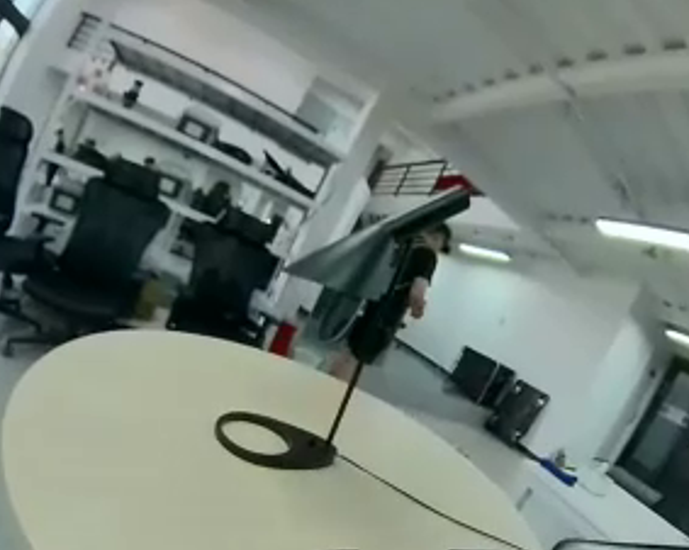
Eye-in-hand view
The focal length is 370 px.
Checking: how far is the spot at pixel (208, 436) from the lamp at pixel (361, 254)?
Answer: 0.34 meters.
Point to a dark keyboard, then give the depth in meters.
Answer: I'd need a view that shows the dark keyboard, and this one doesn't.
